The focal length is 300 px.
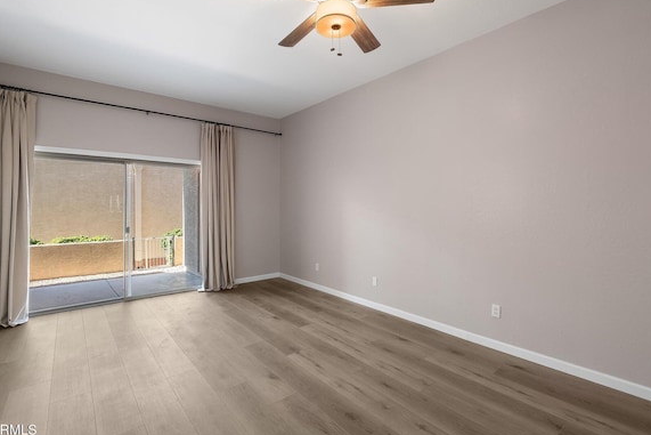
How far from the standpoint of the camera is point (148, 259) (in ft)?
15.2

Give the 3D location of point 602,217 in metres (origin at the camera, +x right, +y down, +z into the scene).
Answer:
(2.16, 0.00, 2.39)

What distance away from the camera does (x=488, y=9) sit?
258cm

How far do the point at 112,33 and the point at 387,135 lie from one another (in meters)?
3.19

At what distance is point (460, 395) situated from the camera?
2259 mm

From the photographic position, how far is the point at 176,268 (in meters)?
5.03

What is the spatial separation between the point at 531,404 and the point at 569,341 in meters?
0.75

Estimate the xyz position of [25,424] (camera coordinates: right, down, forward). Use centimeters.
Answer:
(-191, 131, 190)

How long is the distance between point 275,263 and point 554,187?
14.8ft

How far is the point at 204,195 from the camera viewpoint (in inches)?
190

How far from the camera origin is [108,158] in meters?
4.22

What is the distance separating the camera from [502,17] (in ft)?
8.84

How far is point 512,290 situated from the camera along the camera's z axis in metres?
2.85

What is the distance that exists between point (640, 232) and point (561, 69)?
142 centimetres

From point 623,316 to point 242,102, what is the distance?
5.13 metres

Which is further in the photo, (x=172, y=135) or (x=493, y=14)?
(x=172, y=135)

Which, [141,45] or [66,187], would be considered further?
[66,187]

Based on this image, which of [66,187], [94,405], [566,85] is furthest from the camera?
[66,187]

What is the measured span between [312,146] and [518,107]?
9.95 feet

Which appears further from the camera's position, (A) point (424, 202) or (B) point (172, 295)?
(B) point (172, 295)

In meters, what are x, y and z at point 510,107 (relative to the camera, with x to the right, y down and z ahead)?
(1.74, -1.04, 2.83)

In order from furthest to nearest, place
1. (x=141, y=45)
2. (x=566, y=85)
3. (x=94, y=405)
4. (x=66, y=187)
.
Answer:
1. (x=66, y=187)
2. (x=141, y=45)
3. (x=566, y=85)
4. (x=94, y=405)

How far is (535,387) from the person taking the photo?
237cm
